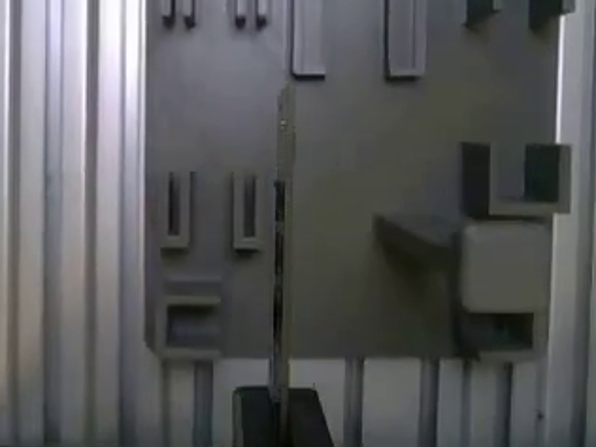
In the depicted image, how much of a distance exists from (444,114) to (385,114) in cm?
3.0

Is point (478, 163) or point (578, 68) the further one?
point (578, 68)

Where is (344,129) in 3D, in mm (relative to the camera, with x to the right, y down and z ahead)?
(23, -48, 376)

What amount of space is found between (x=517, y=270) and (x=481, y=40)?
0.560 feet

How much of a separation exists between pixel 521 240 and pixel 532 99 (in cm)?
16.1

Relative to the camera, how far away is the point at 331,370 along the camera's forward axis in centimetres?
39.7

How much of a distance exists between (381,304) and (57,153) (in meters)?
0.183

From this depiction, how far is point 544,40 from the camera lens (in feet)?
1.265

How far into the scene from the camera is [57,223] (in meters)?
0.373

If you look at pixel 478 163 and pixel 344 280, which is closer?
pixel 478 163

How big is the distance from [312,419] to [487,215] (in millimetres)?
249

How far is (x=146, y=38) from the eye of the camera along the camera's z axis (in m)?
0.362

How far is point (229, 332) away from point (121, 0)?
0.179 meters

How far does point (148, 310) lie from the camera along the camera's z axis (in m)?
0.375

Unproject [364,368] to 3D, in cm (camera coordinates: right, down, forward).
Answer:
(3.4, 7.6, 39.9)

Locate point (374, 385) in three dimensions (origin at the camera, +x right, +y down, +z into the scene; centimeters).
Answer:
(3.9, 8.5, 40.1)

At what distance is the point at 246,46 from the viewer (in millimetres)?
367

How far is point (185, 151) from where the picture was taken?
368 mm

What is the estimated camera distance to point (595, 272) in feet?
1.334

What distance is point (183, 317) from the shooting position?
1.194ft
